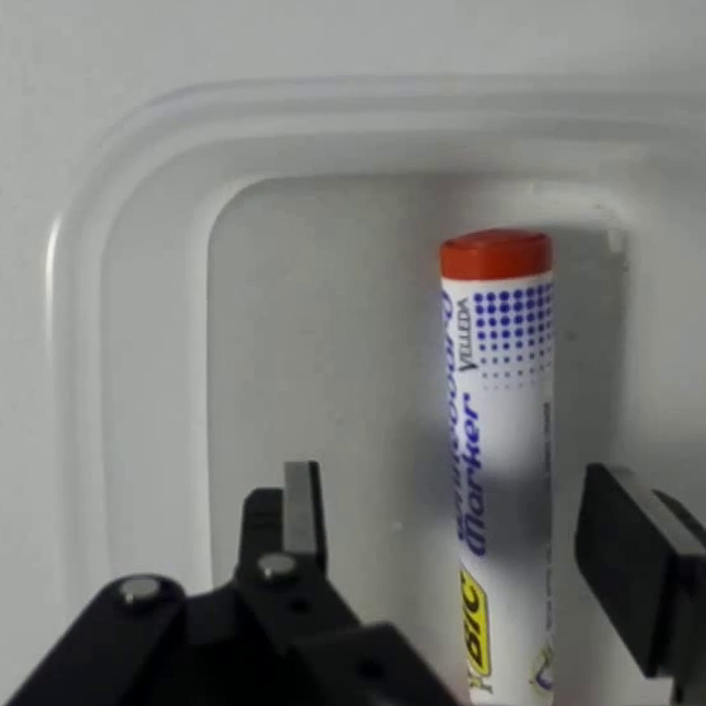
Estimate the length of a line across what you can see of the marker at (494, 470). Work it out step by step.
Physical span ≈ 1.9 cm
Edge pixels: (452, 471), (552, 469)
Span in pixels = √((552 - 452)² + (471 - 469)²) = 100 px
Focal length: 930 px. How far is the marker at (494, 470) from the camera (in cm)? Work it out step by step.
Distance from the camera = focal length · physical span / span in pixels = 930 · 1.9 / 100 = 17.7 cm
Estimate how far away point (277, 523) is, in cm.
15.1
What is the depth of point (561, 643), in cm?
20.3
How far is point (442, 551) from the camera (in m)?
0.200
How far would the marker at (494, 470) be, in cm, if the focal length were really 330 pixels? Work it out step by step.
Distance from the camera = focal length · physical span / span in pixels = 330 · 1.9 / 100 = 6.3 cm
